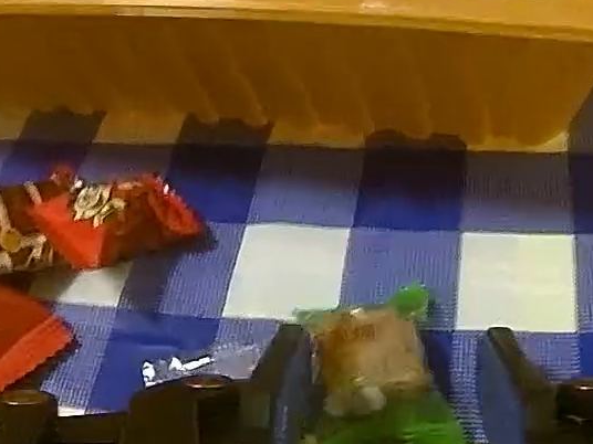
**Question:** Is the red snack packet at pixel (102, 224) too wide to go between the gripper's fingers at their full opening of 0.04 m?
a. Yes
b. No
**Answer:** b. No

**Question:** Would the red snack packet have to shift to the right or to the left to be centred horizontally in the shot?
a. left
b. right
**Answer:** b. right

